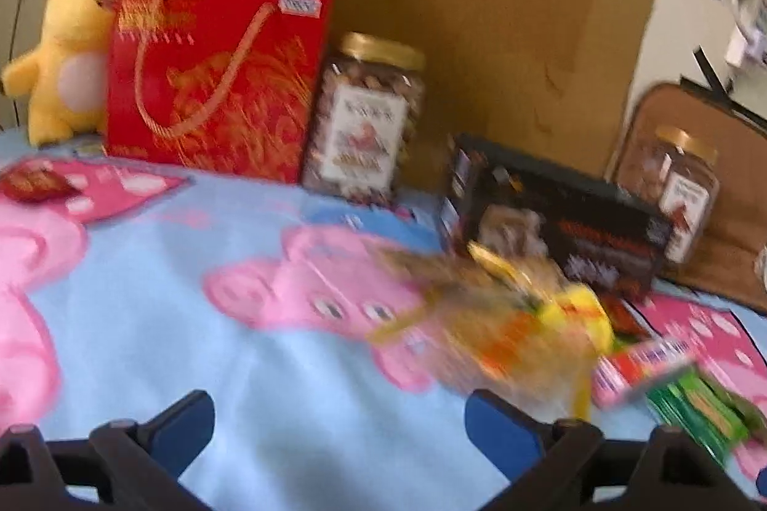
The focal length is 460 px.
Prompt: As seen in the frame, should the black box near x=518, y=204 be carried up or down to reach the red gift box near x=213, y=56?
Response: up

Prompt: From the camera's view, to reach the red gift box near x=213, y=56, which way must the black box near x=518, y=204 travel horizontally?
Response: left

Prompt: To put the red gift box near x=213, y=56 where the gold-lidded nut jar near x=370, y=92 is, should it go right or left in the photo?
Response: right

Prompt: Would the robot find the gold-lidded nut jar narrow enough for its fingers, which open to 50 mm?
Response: Nope.

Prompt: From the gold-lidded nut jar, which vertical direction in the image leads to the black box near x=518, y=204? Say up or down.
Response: down

